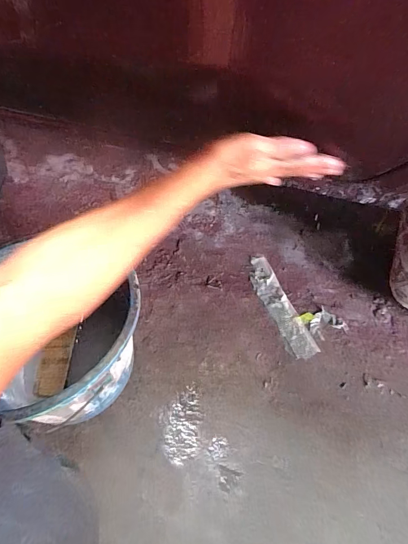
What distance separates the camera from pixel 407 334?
690mm

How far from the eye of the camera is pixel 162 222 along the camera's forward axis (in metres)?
0.365

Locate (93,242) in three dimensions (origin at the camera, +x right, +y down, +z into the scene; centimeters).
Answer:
(-10.9, -3.2, 34.3)

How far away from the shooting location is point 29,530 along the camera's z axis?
205 mm

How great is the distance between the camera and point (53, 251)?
332 millimetres

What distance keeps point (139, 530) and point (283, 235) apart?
2.053 feet

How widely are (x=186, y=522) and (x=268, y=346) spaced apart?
31.1 centimetres

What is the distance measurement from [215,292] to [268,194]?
313mm

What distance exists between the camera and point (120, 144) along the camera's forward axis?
0.964 metres

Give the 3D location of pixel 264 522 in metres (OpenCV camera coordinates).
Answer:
(0.093, 0.373, 0.541)

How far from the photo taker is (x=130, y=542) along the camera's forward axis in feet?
1.762

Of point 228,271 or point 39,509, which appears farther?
point 228,271

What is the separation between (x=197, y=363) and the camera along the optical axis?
0.676 metres

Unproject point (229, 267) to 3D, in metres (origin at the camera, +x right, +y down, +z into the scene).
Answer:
(0.062, -0.015, 0.794)

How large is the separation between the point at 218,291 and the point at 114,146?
53.6 cm

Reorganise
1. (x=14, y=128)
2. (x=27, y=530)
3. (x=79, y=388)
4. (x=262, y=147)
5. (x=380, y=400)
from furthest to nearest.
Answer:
(x=14, y=128)
(x=380, y=400)
(x=79, y=388)
(x=262, y=147)
(x=27, y=530)

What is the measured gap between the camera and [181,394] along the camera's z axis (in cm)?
64.5

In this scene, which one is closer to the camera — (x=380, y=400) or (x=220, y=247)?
(x=380, y=400)

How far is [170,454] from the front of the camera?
0.588 metres

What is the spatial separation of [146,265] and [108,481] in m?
0.408

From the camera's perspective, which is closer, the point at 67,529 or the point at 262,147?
the point at 67,529

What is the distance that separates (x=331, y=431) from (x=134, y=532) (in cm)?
34.6

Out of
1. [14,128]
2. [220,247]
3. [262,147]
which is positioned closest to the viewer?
[262,147]
